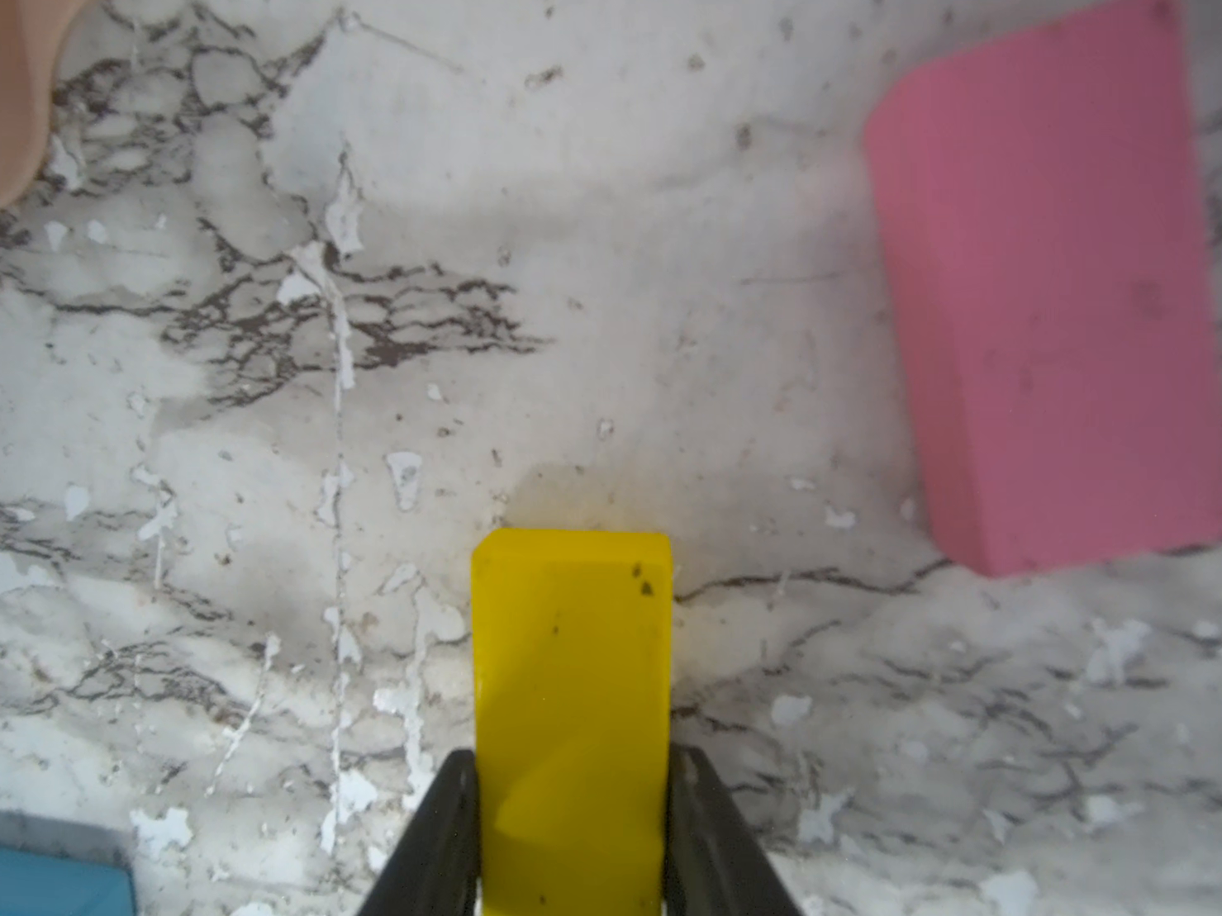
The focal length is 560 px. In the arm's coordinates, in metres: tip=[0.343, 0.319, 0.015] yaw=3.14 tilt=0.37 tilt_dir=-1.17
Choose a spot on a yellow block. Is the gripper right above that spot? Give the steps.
Yellow block: pixel (572, 665)
Where the gripper would land: (563, 787)
Gap right in the image ≈ 0.003 m
Gap up in the image ≈ 0.026 m
Image right, in the arm's axes = (cos(yaw), sin(yaw)) = (cos(3.14), sin(3.14)) = (-1.000, 0.002)
Image up, in the arm's axes = (-sin(yaw), cos(yaw)) = (-0.002, -1.000)
Move = gap right · image right + gap up · image up = 0.003 · (-1.000, 0.002) + 0.026 · (-0.002, -1.000) = (-0.003, -0.026) m
Target = tip + move = (0.343, 0.319) + (-0.003, -0.026) = (0.340, 0.293) m
Distance to move = √((-0.003)² + (-0.026)²) = 0.026 m
Lined up (within 0.02 m)? 0.026 ≥ 0.02, so no
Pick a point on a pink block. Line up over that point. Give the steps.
Pink block: pixel (1050, 296)
Where the gripper would land: (563, 787)
Gap right in the image ≈ 0.061 m
Gap up in the image ≈ 0.074 m
Image right, in the arm's axes = (cos(yaw), sin(yaw)) = (cos(3.14), sin(3.14)) = (-1.000, 0.002)
Image up, in the arm's axes = (-sin(yaw), cos(yaw)) = (-0.002, -1.000)
Move = gap right · image right + gap up · image up = 0.061 · (-1.000, 0.002) + 0.074 · (-0.002, -1.000) = (-0.061, -0.074) m
Target = tip + move = (0.343, 0.319) + (-0.061, -0.074) = (0.282, 0.245) m
Distance to move = √((-0.061)² + (-0.074)²) = 0.096 m
Lined up before the move (within 0.02 m)? 0.096 ≥ 0.02, so no
